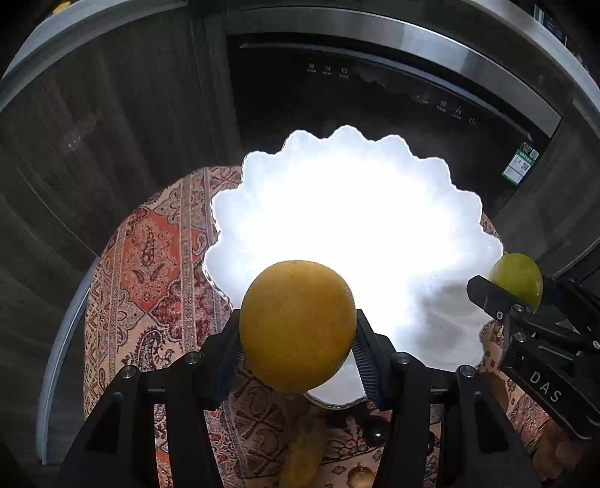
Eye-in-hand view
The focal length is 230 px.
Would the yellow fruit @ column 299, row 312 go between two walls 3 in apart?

Yes.

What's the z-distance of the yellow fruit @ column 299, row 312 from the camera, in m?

I'd estimate 0.083 m.

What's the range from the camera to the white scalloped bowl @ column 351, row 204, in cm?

Maybe 26.1 cm.

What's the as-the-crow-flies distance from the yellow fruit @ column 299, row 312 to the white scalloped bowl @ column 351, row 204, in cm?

Estimated: 20.5 cm.

